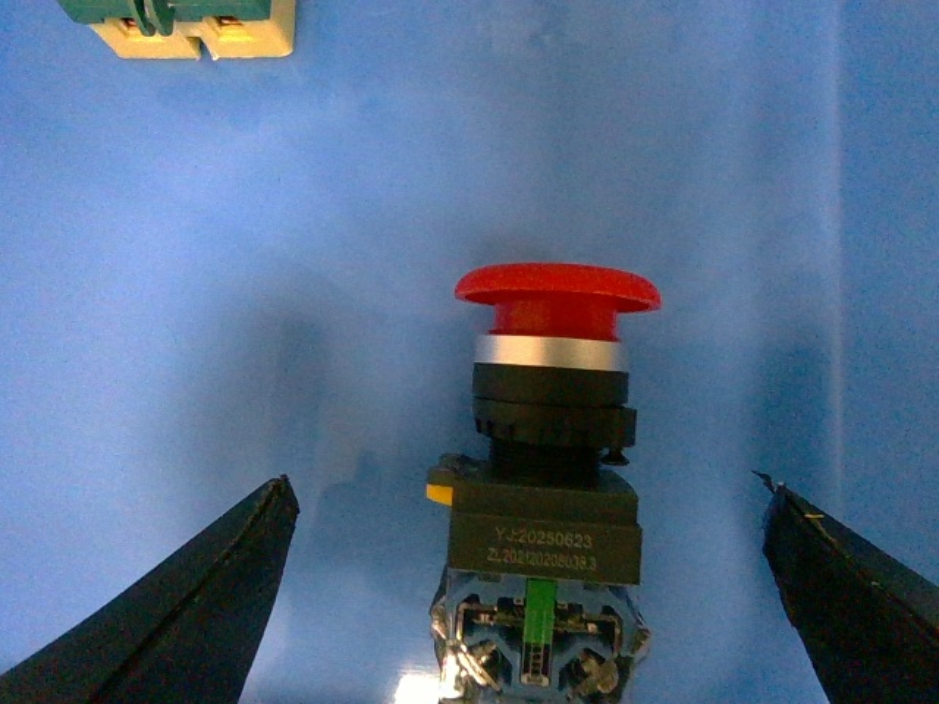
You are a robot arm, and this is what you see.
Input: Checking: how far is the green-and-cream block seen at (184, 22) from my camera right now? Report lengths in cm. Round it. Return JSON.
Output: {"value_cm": 13}
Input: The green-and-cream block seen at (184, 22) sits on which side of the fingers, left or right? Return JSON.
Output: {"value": "left"}
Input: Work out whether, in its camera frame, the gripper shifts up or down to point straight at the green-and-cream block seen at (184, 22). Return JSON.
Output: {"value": "up"}
